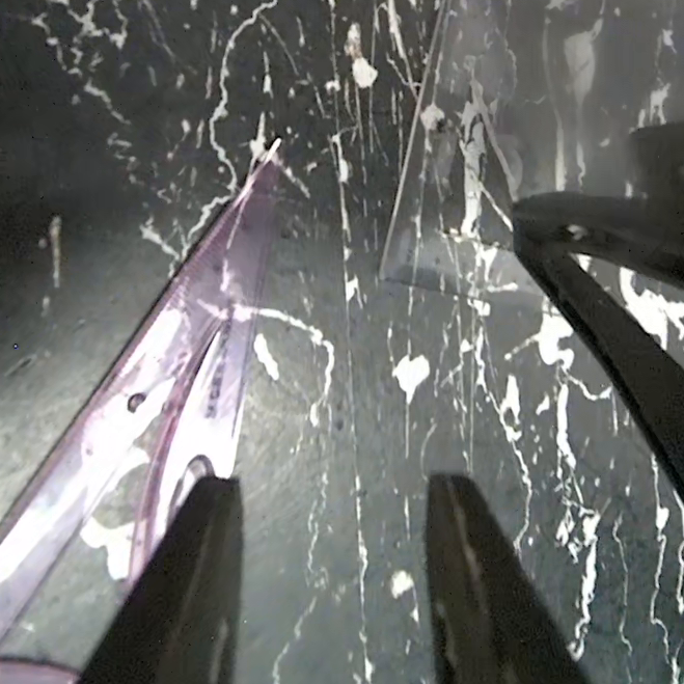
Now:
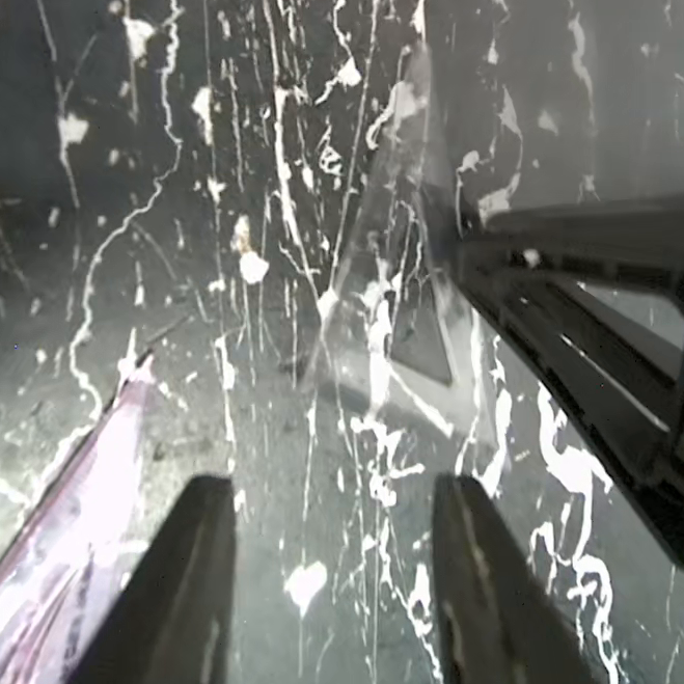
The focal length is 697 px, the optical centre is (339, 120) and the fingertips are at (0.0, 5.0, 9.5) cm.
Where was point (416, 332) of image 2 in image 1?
[508, 155]
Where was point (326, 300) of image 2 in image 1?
[429, 113]
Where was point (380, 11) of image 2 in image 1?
out of view
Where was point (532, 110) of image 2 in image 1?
out of view
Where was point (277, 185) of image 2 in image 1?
out of view
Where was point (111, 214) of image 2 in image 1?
[242, 5]
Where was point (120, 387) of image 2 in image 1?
[253, 166]
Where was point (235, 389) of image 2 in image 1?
[349, 183]
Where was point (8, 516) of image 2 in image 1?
[162, 265]
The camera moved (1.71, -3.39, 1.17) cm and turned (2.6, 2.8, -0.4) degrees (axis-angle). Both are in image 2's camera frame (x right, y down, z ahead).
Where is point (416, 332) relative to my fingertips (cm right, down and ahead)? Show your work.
Same point in image 1: (508, 155)
Lens distortion: small, but non-square pixels can throw off triangulation
Estimated depth ≈ 18.4 cm
Right of the camera ≈ 2.0 cm
Down from the camera ≈ 5.2 cm
Offset = (right, down, depth) - fingertips = (2.0, 5.2, 18.4) - (0.0, 5.0, 9.5) = (2.0, 0.2, 8.9) cm
Between the fingers? no
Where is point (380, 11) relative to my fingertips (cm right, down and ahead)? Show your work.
Same point in image 1: out of view, so can't triangulate
Estimated depth ≈ 17.7 cm
Right of the camera ≈ 1.0 cm
Down from the camera ≈ -2.6 cm
Offset = (right, down, depth) - fingertips = (1.0, -2.6, 17.7) - (0.0, 5.0, 9.5) = (1.0, -7.6, 8.2) cm
Between the fingers? no
